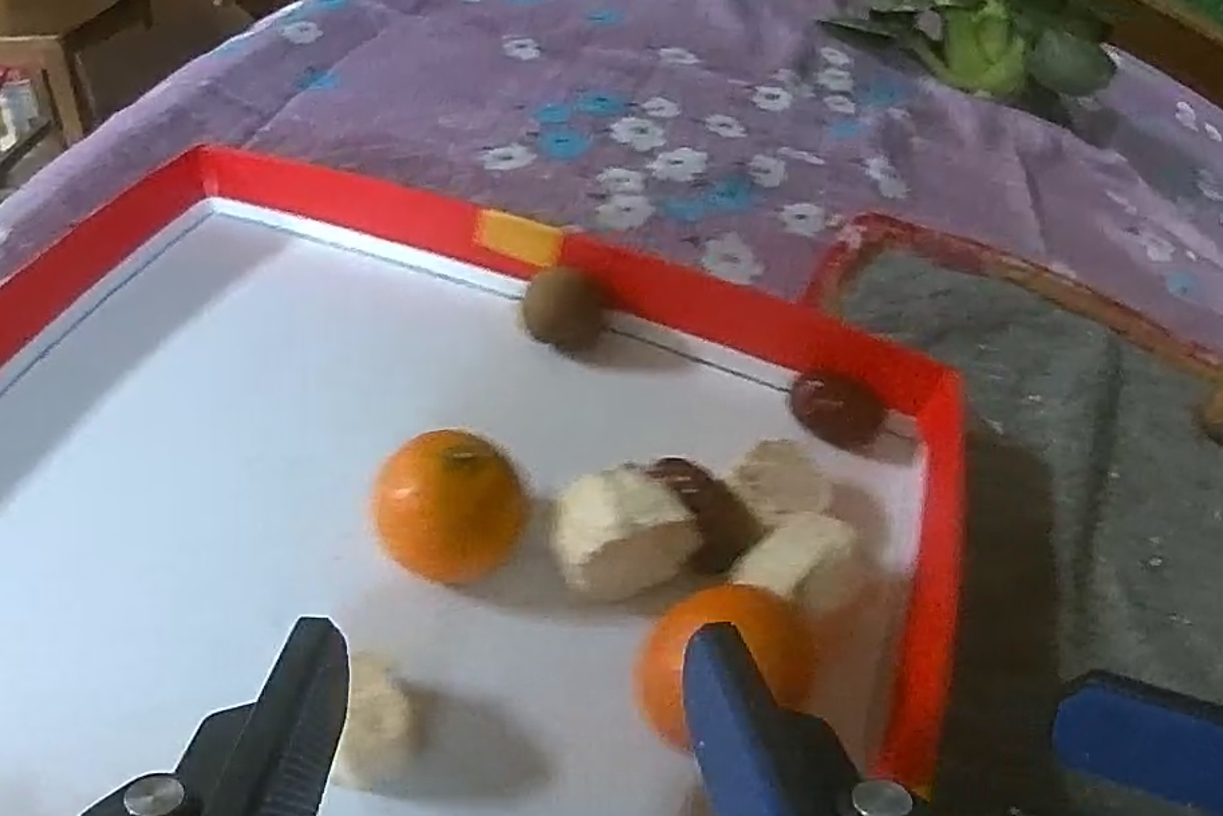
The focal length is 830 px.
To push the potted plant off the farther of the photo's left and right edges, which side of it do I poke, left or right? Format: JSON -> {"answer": "right"}
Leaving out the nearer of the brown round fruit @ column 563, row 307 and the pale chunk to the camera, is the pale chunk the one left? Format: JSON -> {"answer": "no"}
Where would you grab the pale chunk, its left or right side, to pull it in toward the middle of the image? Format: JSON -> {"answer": "right"}
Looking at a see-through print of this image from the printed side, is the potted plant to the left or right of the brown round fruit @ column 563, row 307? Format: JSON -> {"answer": "right"}
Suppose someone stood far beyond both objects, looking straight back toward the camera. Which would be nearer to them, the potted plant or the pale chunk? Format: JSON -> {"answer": "the potted plant"}
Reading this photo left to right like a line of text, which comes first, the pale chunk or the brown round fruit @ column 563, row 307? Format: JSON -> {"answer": "the pale chunk"}
